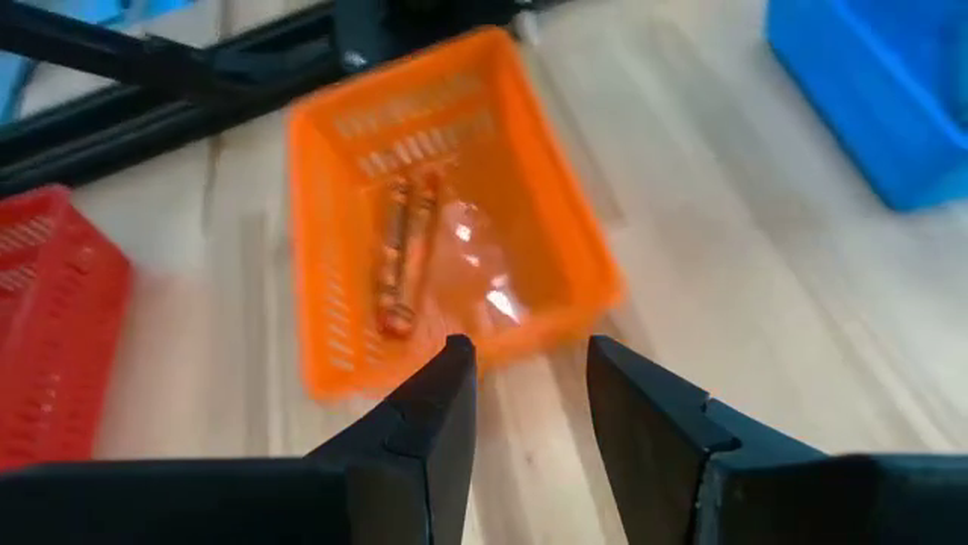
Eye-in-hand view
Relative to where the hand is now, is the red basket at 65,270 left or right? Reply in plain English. Horizontally, the red basket is offset from the gripper to the left.
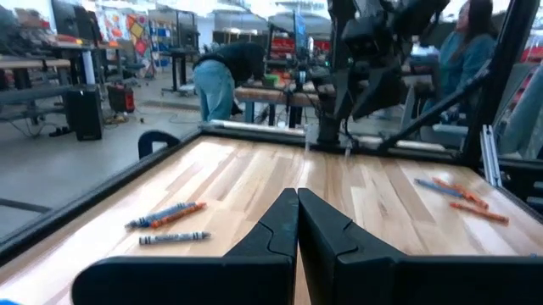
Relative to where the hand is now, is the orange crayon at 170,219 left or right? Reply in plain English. Horizontally, the orange crayon at 170,219 is offset from the gripper to the left.
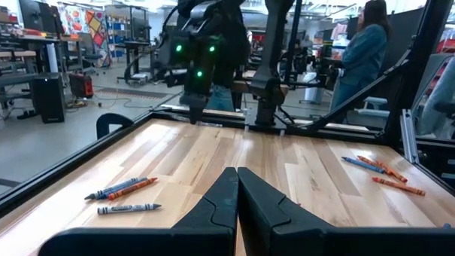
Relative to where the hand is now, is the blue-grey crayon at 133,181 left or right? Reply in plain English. Horizontally, the blue-grey crayon at 133,181 is offset from the gripper to the left.
